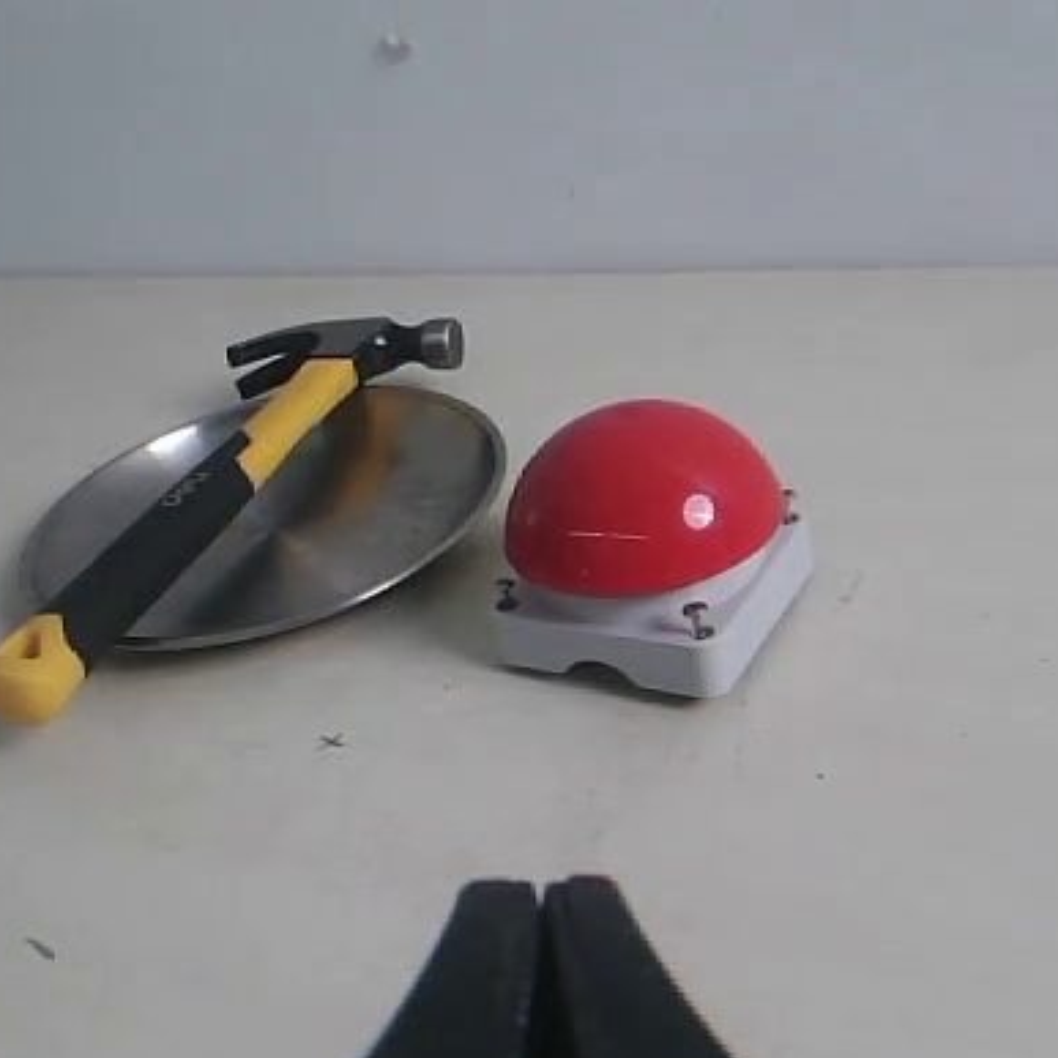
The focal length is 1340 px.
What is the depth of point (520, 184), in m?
0.746
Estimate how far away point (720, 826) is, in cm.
38.0
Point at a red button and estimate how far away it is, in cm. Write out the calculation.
Pixel: (643, 498)
Edges: (512, 497), (783, 497)
Apparent size = 783 - 512 = 271 px
Physical size ~ 8.8 cm
Distance = focal length * physical size / apparent size = 1340 * 8.8 / 271 = 43.5 cm
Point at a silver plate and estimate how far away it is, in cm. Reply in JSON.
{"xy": [386, 485], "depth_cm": 58.5}
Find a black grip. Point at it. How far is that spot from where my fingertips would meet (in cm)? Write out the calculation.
Where the fingertips would meet: pixel (544, 984), depth ~ 12.0 cm
Black grip: pixel (176, 531), depth ~ 50.6 cm
Ahead = object depth - fingertip depth = 50.6 - 12.0 = 38.6 cm
Right of the fingertips ~ -13.3 cm
Down from the fingertips ~ -6.2 cm
Distance = sqrt(ahead**2 + right**2 + down**2) = sqrt(38.6**2 + (-13.3)**2 + (-6.2)**2) = 41.3 cm
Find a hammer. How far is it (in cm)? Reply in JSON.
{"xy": [28, 676], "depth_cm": 45.0}
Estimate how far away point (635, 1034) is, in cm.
8.9
